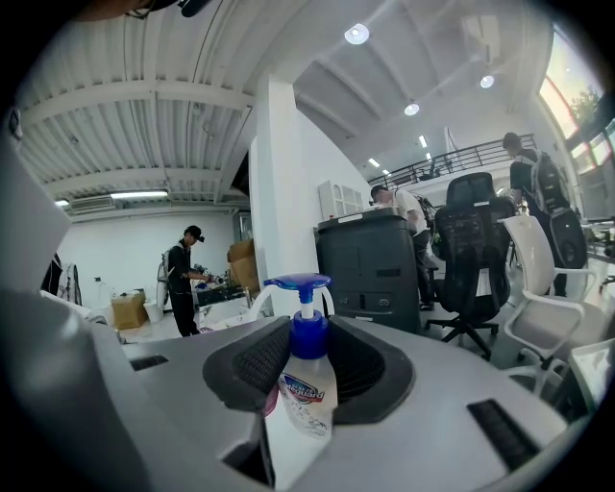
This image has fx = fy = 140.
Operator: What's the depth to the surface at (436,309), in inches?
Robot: 44.7 inches or so.
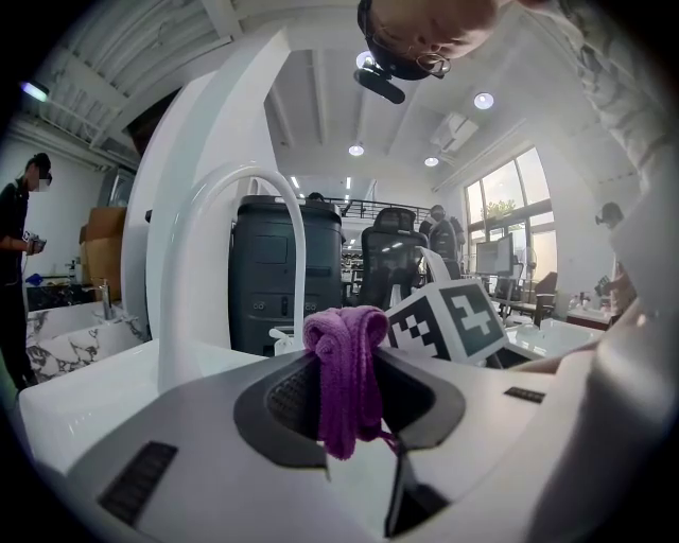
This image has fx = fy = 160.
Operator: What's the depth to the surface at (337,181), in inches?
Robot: 227.4 inches or so.
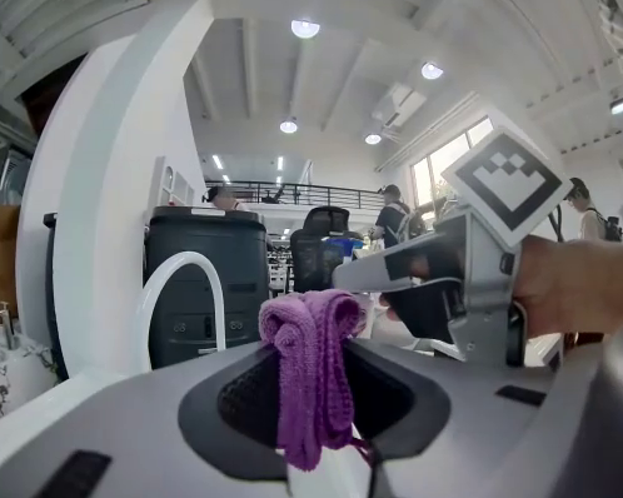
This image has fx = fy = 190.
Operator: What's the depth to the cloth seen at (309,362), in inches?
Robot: 3.4 inches or so.
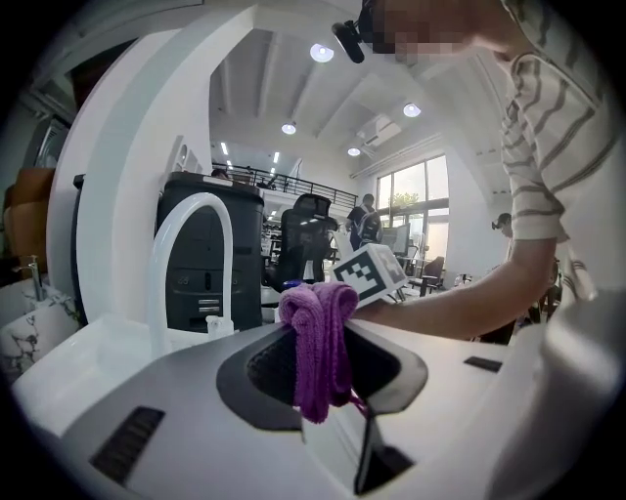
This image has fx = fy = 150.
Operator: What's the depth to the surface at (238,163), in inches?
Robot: 203.7 inches or so.
